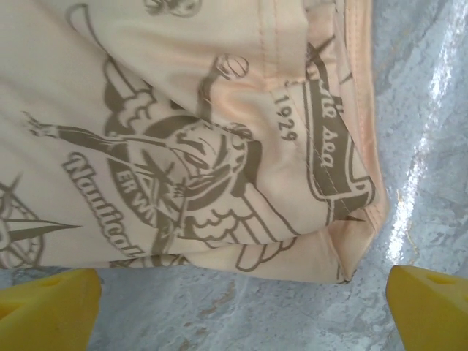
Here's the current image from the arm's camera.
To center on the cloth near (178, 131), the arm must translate left.
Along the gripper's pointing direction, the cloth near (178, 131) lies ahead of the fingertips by 74 millimeters.
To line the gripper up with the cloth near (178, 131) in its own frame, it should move 33 millimeters to the left and 28 millimeters up.
